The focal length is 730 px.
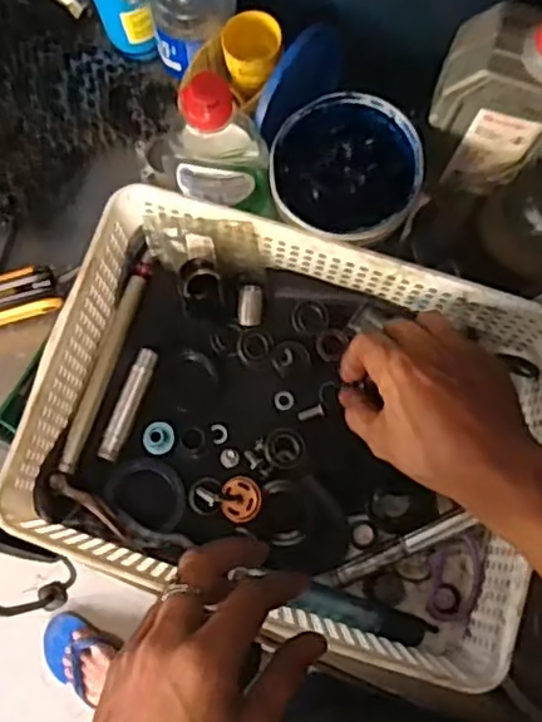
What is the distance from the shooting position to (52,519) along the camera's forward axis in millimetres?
494

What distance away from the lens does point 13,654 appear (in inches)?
52.00

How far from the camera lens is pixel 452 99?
0.47m

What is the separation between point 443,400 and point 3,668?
118.1cm

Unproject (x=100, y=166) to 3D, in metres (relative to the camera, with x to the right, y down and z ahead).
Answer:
(-0.137, -0.157, 0.587)

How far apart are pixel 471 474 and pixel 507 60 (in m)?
0.24

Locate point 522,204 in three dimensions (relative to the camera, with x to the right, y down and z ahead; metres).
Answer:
(0.147, -0.092, 0.440)

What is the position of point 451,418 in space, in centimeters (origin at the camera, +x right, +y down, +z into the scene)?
(10.4, 3.3, 43.1)

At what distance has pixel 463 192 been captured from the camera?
1.885ft

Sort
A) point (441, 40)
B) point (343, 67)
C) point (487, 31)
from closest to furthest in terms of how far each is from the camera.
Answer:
point (487, 31) → point (441, 40) → point (343, 67)

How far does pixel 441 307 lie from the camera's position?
0.52 meters

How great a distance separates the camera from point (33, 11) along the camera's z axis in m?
0.58

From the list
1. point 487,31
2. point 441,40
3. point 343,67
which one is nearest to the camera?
point 487,31

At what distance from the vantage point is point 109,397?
536 millimetres

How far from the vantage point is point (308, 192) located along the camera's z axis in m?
0.55

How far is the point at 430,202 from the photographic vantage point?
576 mm

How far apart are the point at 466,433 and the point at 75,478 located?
0.882 feet

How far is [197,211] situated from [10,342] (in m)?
0.19

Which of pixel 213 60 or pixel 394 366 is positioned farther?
pixel 213 60

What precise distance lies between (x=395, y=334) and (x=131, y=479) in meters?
0.21

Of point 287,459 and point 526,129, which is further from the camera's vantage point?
point 287,459

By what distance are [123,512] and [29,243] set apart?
0.23 meters

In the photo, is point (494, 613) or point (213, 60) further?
point (213, 60)
